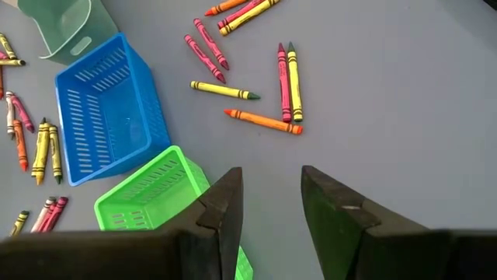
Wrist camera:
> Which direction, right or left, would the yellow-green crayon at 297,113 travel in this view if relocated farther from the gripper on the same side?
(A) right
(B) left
A
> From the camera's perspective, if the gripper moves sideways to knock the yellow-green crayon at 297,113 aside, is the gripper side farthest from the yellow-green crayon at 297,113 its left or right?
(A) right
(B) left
B
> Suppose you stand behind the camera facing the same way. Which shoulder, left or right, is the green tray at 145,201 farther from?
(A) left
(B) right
B
